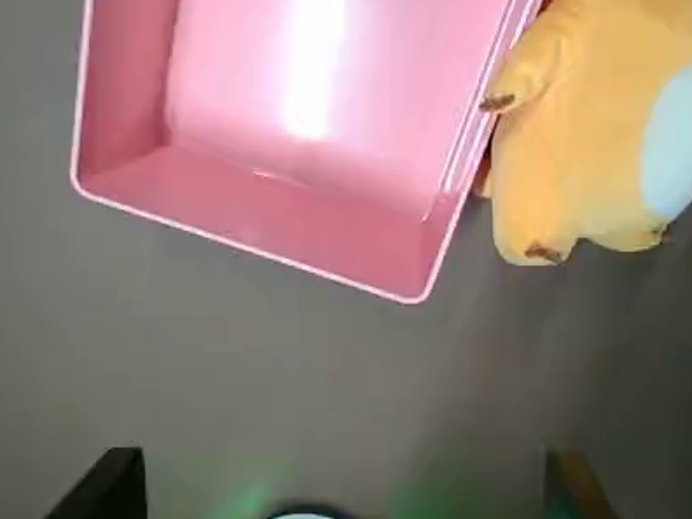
By my estimate, the surface at (x=600, y=196) is 35cm from the camera.
Looking at the surface at (x=394, y=77) and the surface at (x=304, y=418), what sits nearer the lens is the surface at (x=394, y=77).
Measured from the camera, the surface at (x=360, y=154) is 50cm away.
The camera sees the surface at (x=121, y=222) at a depth of 56cm.
A string stretched from the surface at (x=394, y=77) to the surface at (x=304, y=418) would measure 32cm.
The distance between the lens and the surface at (x=142, y=56) is 45cm.
The surface at (x=670, y=126) has a depth from the camera of 33cm.
